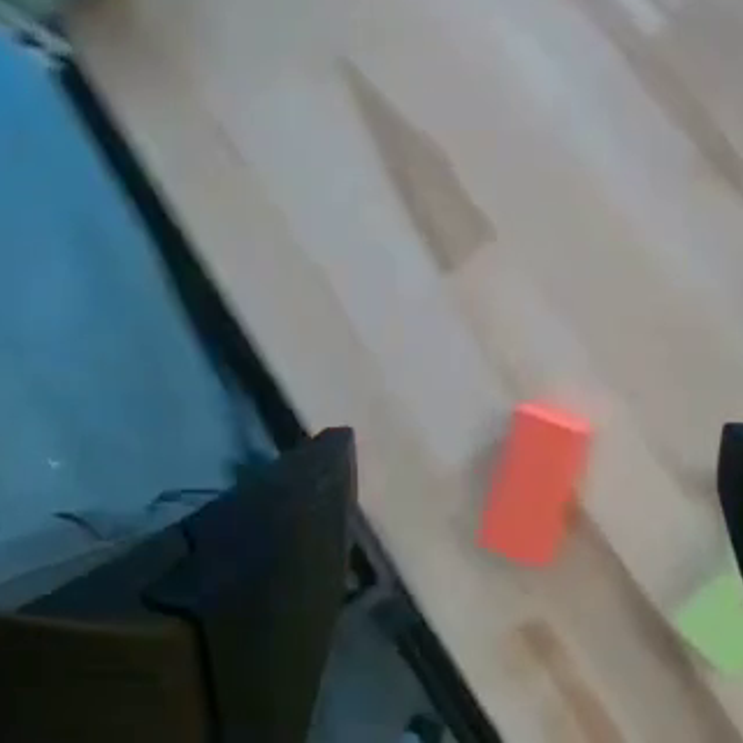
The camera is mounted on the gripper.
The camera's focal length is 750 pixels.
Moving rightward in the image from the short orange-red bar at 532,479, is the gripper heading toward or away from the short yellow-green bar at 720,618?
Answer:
Toward
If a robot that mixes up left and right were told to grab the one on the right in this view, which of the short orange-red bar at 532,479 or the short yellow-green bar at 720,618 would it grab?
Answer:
The short orange-red bar
